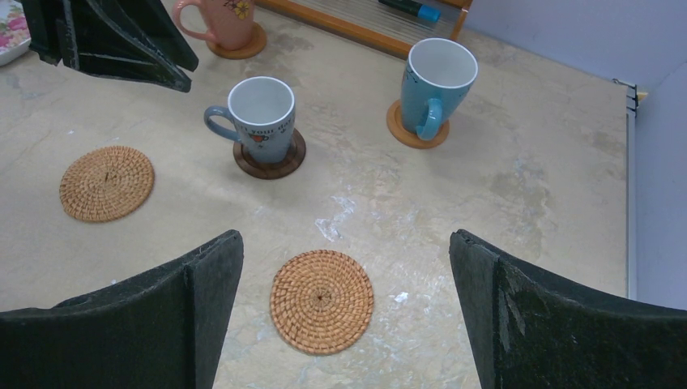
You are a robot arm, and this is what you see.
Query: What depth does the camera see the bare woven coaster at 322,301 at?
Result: 36.1 centimetres
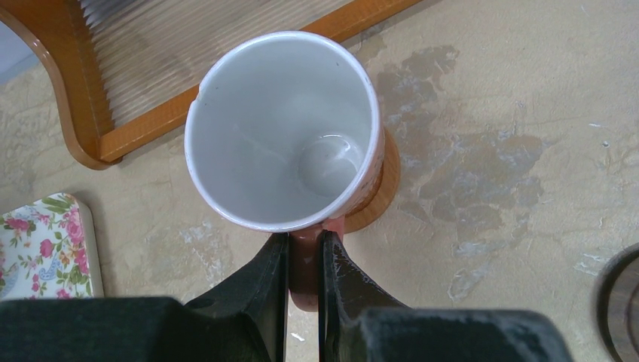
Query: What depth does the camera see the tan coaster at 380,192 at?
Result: 21.6 centimetres
